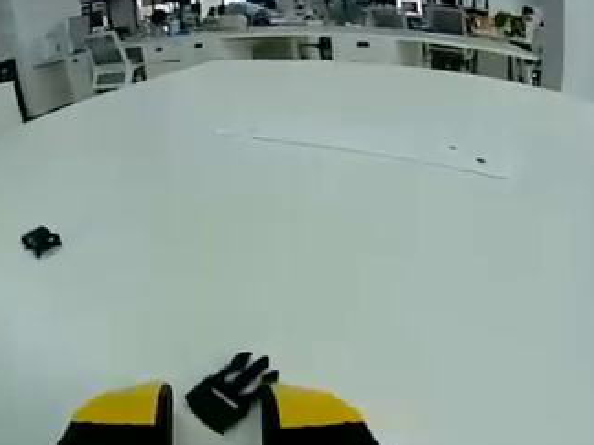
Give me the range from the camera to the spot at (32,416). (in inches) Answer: 5.2
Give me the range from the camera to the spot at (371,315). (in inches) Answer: 7.9
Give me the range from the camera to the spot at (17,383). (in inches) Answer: 5.8
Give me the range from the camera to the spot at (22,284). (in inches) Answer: 8.6
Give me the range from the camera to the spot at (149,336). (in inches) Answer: 7.5
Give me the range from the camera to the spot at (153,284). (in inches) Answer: 8.9
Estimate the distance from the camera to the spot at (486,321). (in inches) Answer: 7.7
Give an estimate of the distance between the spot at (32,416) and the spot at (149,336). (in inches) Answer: 3.1
